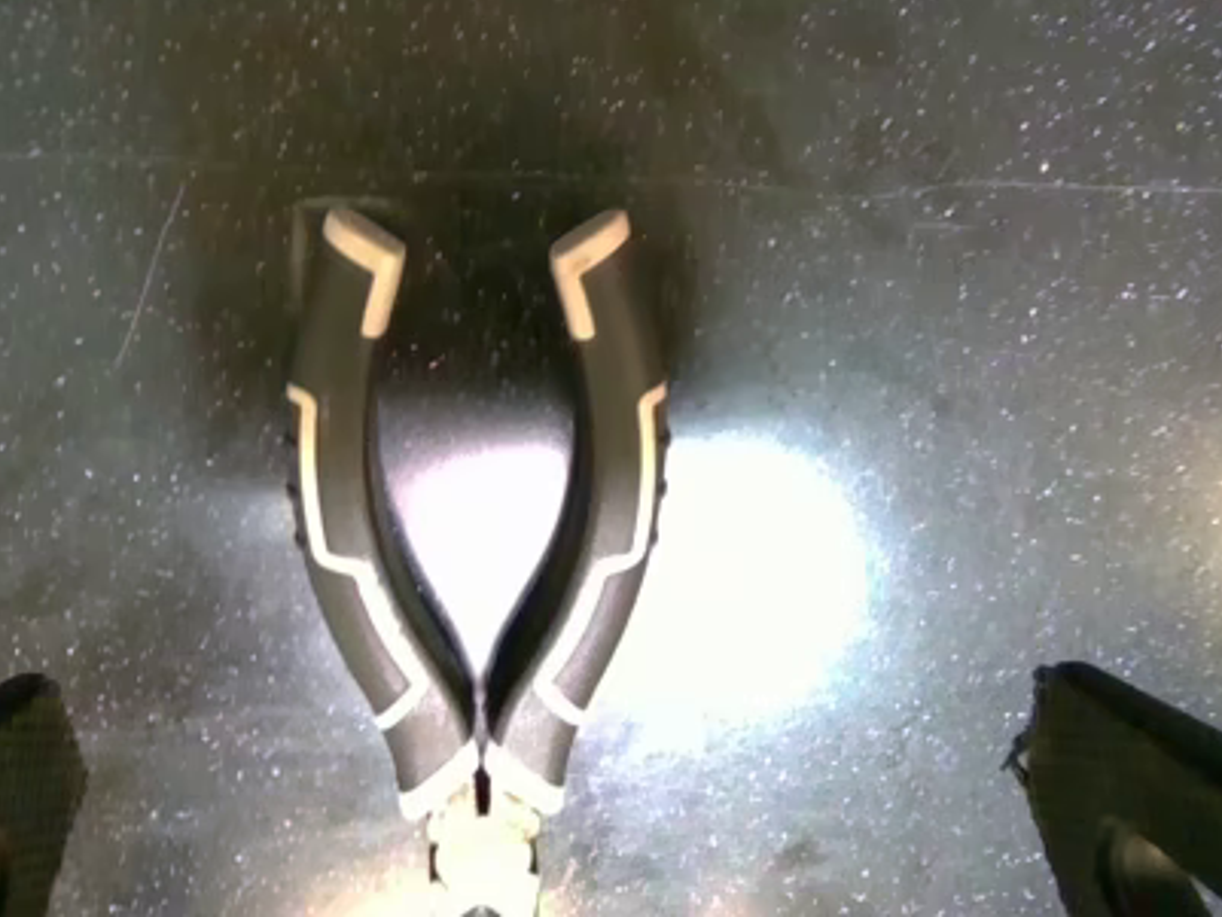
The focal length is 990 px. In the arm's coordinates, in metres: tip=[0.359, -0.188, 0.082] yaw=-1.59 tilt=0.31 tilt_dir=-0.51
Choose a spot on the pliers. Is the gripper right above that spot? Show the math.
Pliers: pixel (620, 507)
Going straight down, the gripper lands at: (492, 508)
Gap right in the image: about 0.019 m
Gap up in the image: about 0.004 m
Image right, in the arm's axes = (cos(yaw), sin(yaw)) = (cos(-1.59), sin(-1.59)) = (-0.019, -1.000)
Image up, in the arm's axes = (-sin(yaw), cos(yaw)) = (1.000, -0.019)
Move = gap right * image right + gap up * image up = 0.019 * (-0.019, -1.000) + 0.004 * (1.000, -0.019) = (0.004, -0.019) m
Goal = tip + move = (0.359, -0.188) + (0.004, -0.019) = (0.363, -0.207) m
Distance to move = sqrt(0.004^2 + (-0.019)^2) = 0.019 m
Lined up (within 0.02 m)? 0.019 < 0.02, so yes
